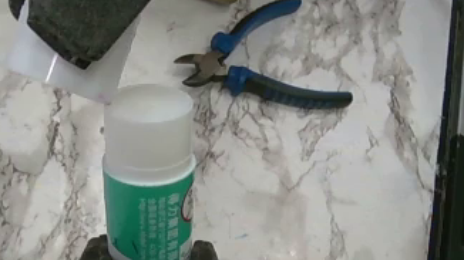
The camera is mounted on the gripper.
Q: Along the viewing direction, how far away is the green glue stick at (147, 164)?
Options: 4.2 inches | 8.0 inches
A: 4.2 inches
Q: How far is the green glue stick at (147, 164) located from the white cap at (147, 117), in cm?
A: 0.9 centimeters
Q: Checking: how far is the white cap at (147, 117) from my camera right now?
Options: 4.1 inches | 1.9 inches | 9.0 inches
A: 4.1 inches
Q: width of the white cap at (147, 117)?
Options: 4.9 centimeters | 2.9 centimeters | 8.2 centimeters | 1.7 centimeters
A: 1.7 centimeters
